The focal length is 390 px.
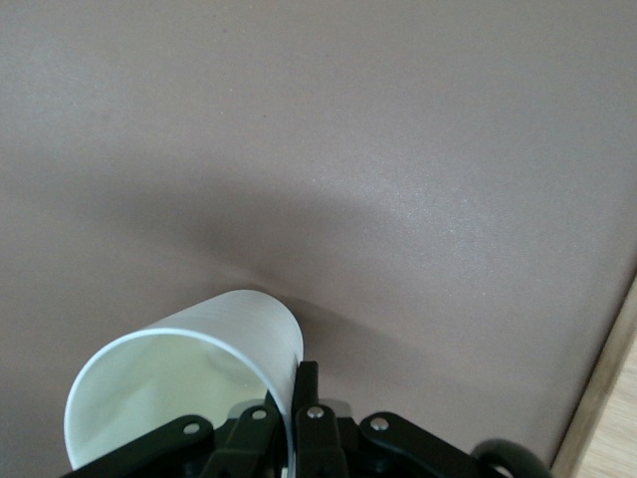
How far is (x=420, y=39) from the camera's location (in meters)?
0.195

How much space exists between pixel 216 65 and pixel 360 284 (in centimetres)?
13.7

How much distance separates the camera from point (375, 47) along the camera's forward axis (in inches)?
7.71

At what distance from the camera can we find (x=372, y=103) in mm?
198

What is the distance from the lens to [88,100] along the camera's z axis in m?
0.204

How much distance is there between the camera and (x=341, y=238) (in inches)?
8.00

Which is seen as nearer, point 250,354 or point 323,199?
point 250,354

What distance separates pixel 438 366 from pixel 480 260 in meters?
0.061

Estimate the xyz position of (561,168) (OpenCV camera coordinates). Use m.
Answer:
(0.124, -0.037, 0.196)

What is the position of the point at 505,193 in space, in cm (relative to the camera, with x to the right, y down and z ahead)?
(9.5, -2.4, 19.8)

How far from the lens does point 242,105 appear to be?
0.201 metres

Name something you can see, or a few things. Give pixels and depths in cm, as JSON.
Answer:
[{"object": "cup", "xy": [229, 329], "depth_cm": 12.7}]

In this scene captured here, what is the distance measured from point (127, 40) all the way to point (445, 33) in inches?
6.49

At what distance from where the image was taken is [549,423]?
0.205 meters

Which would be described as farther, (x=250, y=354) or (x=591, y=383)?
(x=591, y=383)

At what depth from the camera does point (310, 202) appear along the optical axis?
203 mm

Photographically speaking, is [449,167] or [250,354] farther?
[449,167]

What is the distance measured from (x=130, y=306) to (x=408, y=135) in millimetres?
175
